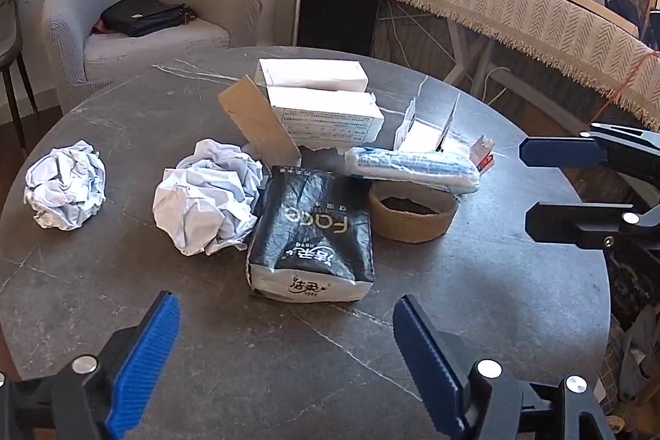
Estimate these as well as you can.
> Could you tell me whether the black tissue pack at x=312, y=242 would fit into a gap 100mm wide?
Yes
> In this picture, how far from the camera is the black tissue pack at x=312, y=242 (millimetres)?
148mm, roughly.
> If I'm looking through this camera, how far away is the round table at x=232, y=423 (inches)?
4.3in.
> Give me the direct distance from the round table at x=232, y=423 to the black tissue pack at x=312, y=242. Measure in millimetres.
The distance is about 83mm.
